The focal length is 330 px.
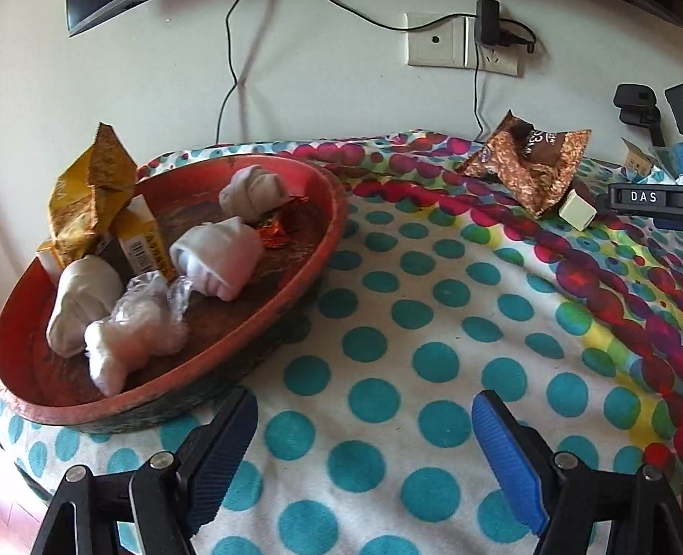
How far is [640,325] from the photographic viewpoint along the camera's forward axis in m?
0.157

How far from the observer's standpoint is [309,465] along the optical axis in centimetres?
12.5

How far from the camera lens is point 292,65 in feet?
1.384

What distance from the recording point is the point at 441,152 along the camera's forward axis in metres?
0.413

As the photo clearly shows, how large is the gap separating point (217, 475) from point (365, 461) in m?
0.075

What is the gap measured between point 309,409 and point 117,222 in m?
0.195

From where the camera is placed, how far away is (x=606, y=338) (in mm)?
154

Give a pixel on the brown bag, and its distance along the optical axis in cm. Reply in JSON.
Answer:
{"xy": [525, 160], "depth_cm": 27.9}

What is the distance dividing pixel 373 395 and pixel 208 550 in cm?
10.7

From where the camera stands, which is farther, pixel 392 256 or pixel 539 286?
pixel 392 256

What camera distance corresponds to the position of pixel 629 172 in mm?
363

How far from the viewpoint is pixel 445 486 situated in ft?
0.364

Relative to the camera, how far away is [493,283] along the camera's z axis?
0.205 meters

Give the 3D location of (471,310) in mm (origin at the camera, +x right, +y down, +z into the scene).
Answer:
(78, 19, 187)

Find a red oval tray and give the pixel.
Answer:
(18,360)

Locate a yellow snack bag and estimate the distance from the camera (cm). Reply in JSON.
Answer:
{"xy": [89, 192], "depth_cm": 17.5}

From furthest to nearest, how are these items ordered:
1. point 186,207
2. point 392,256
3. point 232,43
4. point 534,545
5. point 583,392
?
point 232,43
point 186,207
point 392,256
point 583,392
point 534,545

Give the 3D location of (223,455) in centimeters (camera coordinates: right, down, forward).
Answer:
(-3.2, 4.7, 7.6)

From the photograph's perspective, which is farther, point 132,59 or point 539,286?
point 132,59

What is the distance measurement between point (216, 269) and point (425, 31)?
0.432 m
